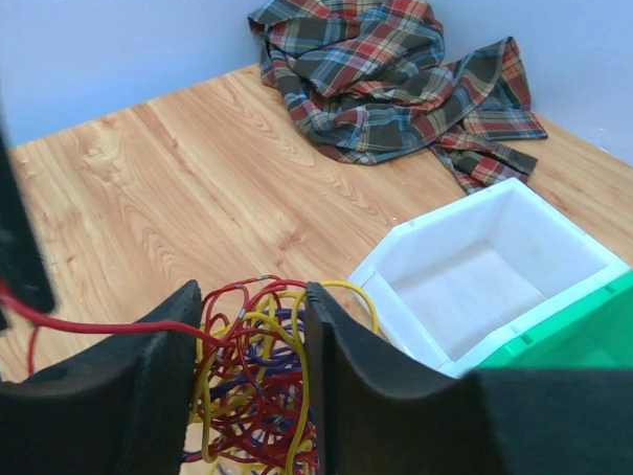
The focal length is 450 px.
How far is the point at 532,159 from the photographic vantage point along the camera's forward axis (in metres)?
0.570

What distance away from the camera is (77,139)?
545 mm

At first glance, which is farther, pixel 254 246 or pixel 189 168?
pixel 189 168

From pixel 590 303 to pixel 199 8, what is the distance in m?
0.592

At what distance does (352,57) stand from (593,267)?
0.388 metres

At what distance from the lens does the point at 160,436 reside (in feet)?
0.286

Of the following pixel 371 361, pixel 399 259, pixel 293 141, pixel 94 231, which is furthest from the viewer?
pixel 293 141

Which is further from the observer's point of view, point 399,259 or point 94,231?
point 94,231

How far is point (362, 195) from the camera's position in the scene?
1.698 feet

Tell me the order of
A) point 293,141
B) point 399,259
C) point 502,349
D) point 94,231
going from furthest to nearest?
point 293,141
point 94,231
point 399,259
point 502,349

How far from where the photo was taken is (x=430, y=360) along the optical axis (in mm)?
348

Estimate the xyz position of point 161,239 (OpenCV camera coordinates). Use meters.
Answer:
(-0.160, 0.002, 0.452)

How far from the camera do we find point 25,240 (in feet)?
0.236

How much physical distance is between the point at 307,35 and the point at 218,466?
0.558 meters

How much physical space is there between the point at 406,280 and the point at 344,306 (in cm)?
6.7

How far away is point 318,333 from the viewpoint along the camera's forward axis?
0.105m

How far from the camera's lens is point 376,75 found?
1.984 ft

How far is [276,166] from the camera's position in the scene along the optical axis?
1.768ft

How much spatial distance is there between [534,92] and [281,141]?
0.357 m

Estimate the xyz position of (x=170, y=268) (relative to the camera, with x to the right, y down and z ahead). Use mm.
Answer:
(-144, 30, 429)

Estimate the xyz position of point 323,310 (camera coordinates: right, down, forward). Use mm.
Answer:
(2, 18, 115)

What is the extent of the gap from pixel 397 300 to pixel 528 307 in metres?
0.144

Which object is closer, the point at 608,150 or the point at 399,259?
the point at 399,259
